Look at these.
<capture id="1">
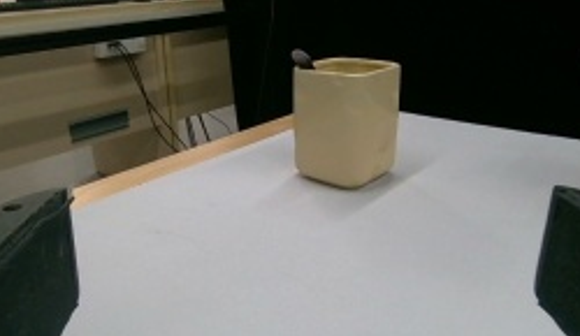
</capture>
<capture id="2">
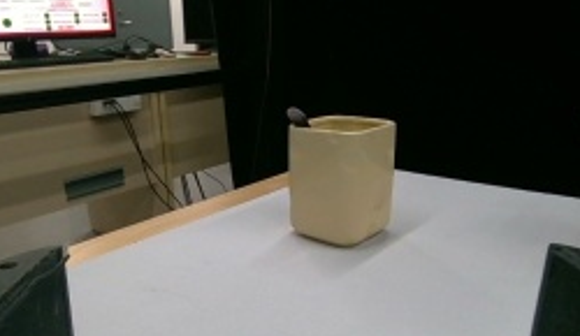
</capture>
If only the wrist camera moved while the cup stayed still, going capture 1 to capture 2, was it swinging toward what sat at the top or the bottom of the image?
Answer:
the top
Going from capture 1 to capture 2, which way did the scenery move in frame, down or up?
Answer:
down
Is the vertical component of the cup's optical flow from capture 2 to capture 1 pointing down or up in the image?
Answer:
up
